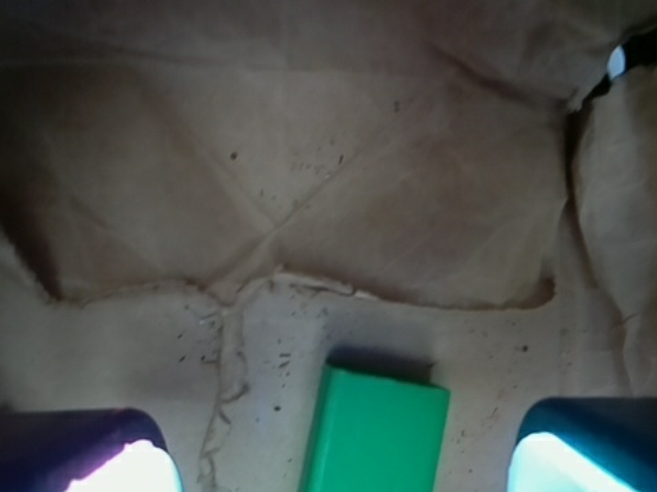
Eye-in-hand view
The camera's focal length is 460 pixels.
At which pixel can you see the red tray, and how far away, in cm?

Red tray not visible.

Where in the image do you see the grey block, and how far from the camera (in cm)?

Not found.

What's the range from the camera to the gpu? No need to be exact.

No gpu visible.

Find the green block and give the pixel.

column 368, row 489

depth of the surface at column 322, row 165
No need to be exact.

12 cm.

